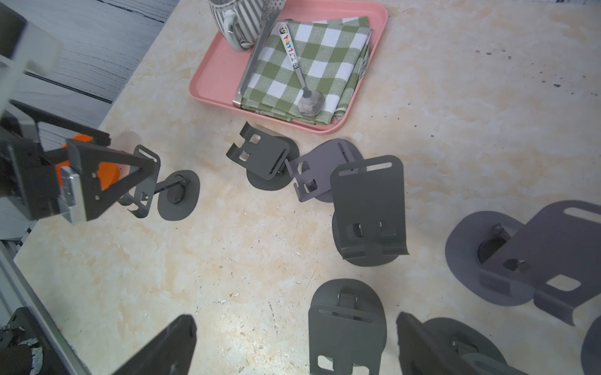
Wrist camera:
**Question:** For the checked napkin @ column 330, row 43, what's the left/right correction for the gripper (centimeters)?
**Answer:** right by 5

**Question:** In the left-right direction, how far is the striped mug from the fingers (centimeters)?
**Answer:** left by 9

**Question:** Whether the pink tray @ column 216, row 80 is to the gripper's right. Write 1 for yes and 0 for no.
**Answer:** 0

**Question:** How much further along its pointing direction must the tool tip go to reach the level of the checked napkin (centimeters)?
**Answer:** 33

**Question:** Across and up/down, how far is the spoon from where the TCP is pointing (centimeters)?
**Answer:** right by 2, then up by 7

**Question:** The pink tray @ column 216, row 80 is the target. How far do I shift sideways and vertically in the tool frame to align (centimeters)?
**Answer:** left by 15, then up by 10

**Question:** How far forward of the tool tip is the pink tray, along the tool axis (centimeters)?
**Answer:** 38

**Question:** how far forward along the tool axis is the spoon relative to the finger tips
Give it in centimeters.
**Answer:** 26

